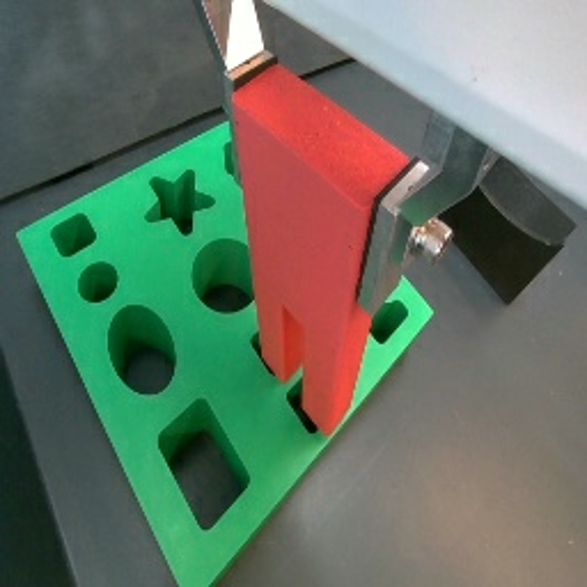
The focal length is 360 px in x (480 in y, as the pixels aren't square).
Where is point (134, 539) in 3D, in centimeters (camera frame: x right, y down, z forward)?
(-10.0, 12.0, 23.4)

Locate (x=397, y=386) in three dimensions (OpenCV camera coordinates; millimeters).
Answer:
(98, 59, 314)

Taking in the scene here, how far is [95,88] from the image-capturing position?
0.352 metres

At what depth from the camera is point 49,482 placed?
241 mm

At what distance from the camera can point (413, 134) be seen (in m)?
0.473

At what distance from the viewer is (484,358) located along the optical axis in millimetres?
340

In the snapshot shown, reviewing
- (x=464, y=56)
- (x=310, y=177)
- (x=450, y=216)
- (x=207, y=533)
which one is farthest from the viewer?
(x=450, y=216)

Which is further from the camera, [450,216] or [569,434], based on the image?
[450,216]

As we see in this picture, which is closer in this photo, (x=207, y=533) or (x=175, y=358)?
(x=207, y=533)

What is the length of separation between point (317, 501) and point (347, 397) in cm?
9.0

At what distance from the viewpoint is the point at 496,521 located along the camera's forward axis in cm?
27.7

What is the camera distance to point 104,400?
8.78 inches

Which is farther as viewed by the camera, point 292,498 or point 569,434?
point 569,434

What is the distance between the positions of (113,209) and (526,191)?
0.436m

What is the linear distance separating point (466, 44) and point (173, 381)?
215 mm

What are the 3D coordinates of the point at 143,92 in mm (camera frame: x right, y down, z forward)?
(-151, -161, 377)

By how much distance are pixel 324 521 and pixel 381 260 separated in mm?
196

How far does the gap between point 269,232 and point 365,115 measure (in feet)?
1.233

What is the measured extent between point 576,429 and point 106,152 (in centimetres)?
49.4

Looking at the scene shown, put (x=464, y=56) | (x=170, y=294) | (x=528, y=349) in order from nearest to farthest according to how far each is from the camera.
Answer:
1. (x=464, y=56)
2. (x=170, y=294)
3. (x=528, y=349)

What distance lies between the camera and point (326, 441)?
0.233m

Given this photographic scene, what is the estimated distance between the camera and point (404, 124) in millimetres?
478

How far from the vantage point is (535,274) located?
13.38 inches
